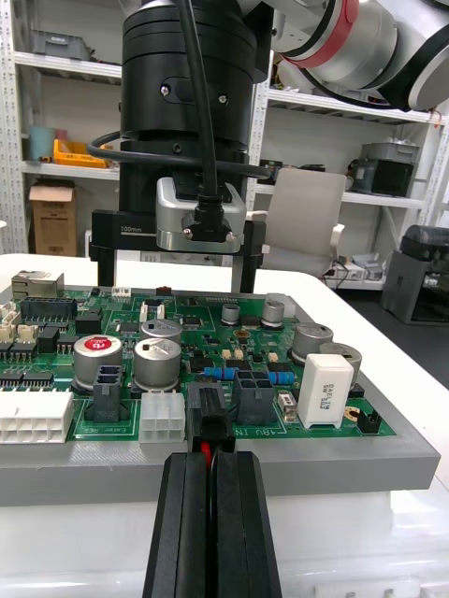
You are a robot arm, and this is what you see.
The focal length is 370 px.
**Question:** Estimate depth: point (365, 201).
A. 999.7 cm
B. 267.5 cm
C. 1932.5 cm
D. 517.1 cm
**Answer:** B

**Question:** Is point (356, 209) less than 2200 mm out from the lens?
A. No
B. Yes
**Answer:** A

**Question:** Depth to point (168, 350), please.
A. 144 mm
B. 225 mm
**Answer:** A

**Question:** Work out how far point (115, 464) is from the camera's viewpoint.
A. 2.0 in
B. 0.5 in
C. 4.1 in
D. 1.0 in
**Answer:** C

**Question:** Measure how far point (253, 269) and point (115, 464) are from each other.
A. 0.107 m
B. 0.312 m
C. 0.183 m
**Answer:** C

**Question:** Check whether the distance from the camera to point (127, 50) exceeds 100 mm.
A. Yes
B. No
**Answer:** A

